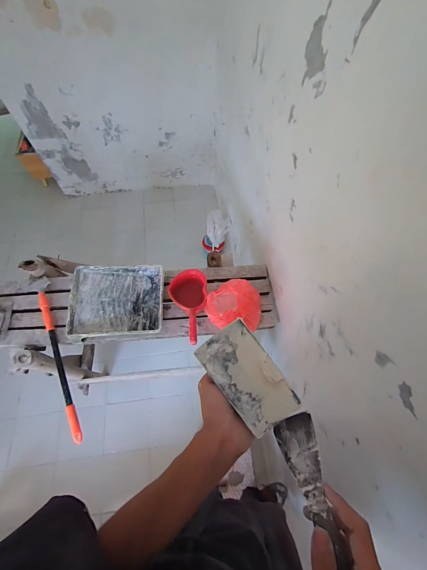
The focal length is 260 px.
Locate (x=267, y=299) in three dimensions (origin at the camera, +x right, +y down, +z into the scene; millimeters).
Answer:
(224, 61, 1101)

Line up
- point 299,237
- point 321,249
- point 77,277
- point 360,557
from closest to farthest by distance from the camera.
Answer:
point 360,557
point 321,249
point 299,237
point 77,277

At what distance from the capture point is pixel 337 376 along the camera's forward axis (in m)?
0.65

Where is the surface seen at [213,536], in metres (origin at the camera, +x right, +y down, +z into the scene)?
(0.000, 0.415, 0.436)

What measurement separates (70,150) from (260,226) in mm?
1919

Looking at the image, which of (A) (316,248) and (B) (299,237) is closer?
(A) (316,248)

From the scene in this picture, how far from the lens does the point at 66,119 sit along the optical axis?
2001 mm

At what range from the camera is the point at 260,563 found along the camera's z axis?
1.389 ft

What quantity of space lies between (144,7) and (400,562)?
105.21 inches

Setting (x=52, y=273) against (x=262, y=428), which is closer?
(x=262, y=428)

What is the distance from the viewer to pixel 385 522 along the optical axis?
533mm

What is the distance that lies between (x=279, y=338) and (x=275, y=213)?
0.50 m

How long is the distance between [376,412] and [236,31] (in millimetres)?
1473

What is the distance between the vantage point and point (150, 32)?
1755mm

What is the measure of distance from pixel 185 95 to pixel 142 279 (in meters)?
1.72

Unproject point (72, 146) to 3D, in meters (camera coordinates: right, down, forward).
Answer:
(-1.155, -1.131, 2.162)

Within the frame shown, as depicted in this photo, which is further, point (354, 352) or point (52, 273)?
point (52, 273)

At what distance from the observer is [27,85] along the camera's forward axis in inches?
68.45

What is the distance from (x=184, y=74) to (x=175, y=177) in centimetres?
80.0

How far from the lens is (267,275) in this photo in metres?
1.13

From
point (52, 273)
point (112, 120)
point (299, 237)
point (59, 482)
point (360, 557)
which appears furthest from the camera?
point (112, 120)

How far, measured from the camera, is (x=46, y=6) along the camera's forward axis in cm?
145.0

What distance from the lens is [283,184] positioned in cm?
84.2
